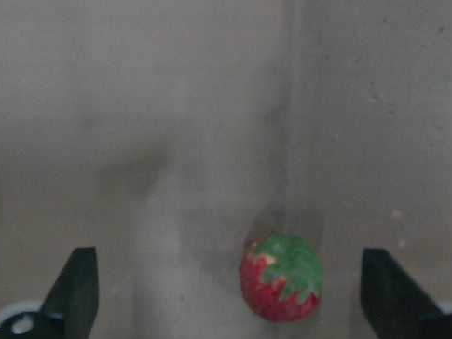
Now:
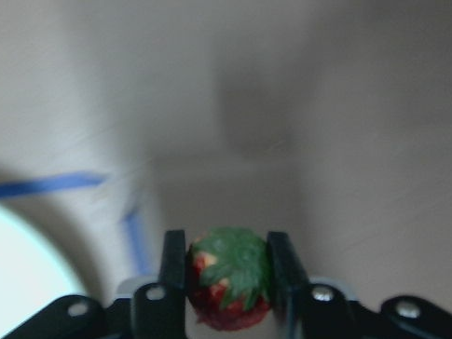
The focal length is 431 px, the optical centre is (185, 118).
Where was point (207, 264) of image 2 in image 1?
moved
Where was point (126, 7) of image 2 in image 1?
out of view
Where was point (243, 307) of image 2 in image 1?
moved
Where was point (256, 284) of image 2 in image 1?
moved
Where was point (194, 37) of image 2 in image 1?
out of view
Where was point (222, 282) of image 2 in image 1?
moved
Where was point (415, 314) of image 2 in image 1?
on the gripper
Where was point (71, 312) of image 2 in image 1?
on the gripper
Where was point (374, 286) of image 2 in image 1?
out of view
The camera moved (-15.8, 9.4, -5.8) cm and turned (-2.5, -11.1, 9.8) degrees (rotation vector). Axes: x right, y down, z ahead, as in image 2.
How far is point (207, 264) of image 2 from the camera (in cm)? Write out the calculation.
In image 1: it moved, so can't triangulate
Depth ≈ 13.6 cm
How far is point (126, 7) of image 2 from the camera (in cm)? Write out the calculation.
In image 1: out of view, so can't triangulate
Depth ≈ 23.5 cm
